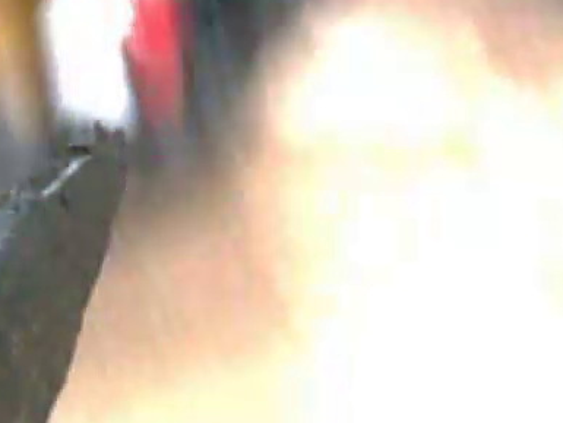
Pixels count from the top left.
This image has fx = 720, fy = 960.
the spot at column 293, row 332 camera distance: 50 cm
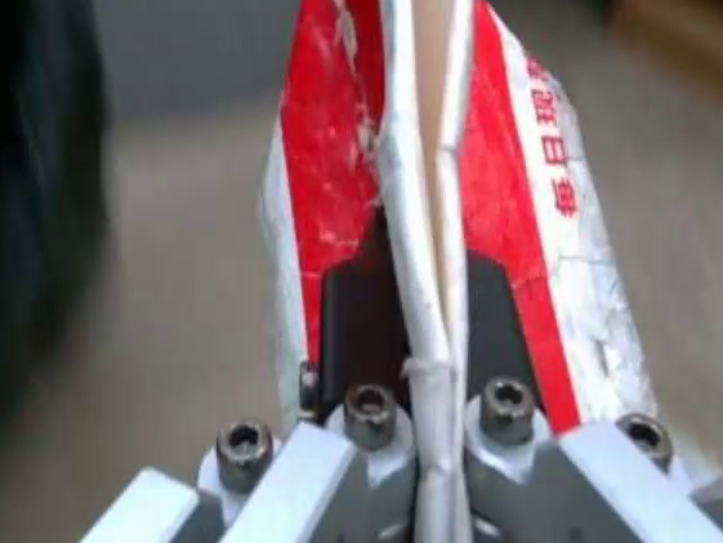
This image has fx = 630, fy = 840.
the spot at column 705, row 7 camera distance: 111 cm
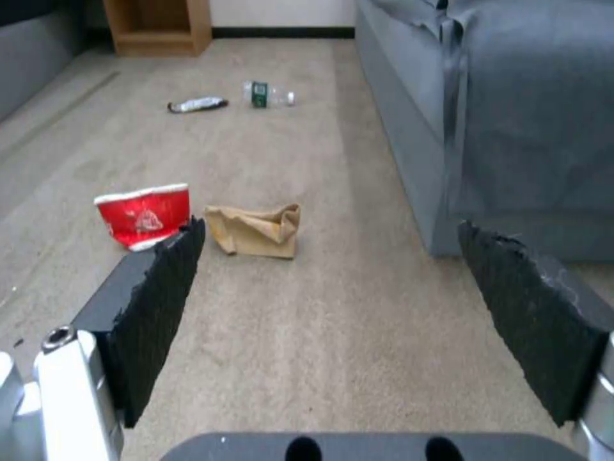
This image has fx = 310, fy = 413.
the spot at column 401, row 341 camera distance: 48 cm
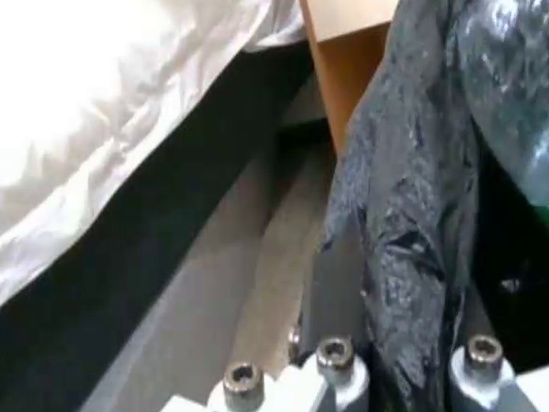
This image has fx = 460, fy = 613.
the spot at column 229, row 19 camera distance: 60 cm
